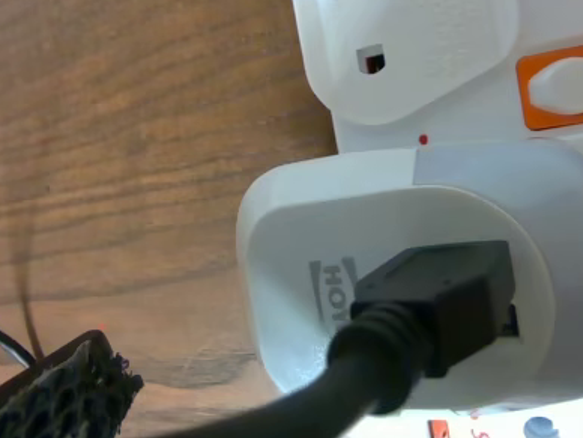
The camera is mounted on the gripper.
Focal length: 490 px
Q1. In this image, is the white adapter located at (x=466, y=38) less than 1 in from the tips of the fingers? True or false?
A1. False.

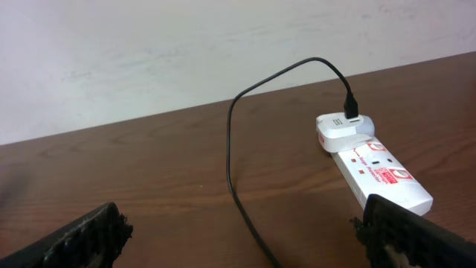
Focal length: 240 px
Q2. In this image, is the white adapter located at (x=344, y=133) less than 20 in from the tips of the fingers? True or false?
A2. True.

